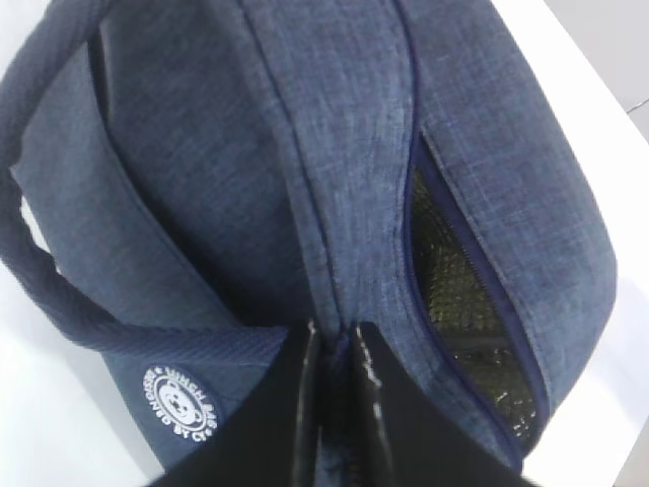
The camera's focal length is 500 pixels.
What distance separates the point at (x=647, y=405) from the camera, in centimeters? 40.5 centimeters
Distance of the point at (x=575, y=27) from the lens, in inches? 23.3 inches
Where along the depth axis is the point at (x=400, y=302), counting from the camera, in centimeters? 12.0 centimeters
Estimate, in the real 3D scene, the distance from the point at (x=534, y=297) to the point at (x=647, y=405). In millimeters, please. 353 millimeters
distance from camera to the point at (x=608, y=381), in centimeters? 39.3 centimeters
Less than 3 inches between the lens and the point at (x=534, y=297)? no
